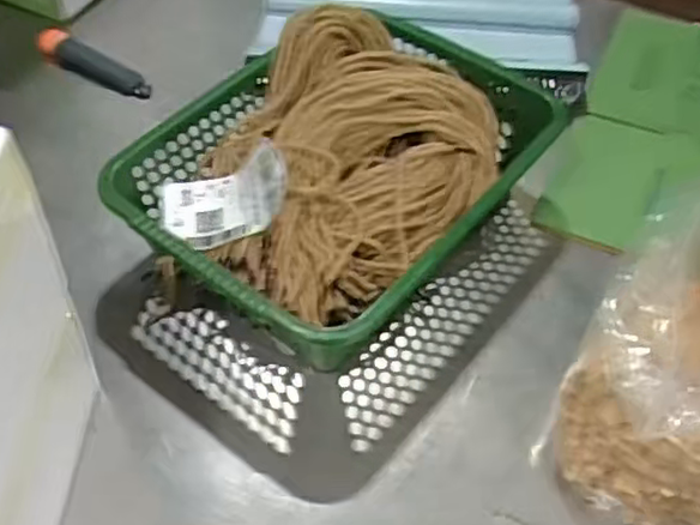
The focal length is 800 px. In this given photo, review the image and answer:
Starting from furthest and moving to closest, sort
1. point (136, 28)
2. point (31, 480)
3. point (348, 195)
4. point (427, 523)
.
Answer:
point (136, 28) > point (348, 195) > point (427, 523) > point (31, 480)

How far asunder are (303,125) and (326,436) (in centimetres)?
29.8

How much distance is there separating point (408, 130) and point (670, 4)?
1.134 metres

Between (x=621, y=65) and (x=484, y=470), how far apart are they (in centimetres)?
53.2

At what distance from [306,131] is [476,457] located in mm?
333

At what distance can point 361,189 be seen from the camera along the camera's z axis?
2.453ft

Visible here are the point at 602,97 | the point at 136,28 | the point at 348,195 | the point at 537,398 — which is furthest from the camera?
the point at 136,28

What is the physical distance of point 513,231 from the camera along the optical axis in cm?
76.9

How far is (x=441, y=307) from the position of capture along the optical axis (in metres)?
0.709

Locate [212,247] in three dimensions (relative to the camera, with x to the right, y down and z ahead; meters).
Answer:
(-0.119, -0.013, 0.689)

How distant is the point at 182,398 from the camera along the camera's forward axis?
64.2 centimetres

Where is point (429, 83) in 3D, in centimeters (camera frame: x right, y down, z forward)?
(7.8, -17.6, 78.6)

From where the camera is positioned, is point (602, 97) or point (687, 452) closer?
point (687, 452)

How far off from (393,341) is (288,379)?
0.318ft

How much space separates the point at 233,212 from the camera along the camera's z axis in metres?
0.703

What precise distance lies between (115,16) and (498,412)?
70.5cm

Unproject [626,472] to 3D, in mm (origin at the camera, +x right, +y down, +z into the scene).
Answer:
(194, 148, 570)

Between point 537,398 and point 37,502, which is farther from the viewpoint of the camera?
point 537,398

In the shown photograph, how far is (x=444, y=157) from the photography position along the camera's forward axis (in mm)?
762

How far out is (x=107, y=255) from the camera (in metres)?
0.718

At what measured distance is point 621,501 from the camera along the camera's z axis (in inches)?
23.03

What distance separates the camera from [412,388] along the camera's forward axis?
26.02 inches

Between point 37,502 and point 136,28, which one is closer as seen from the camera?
point 37,502
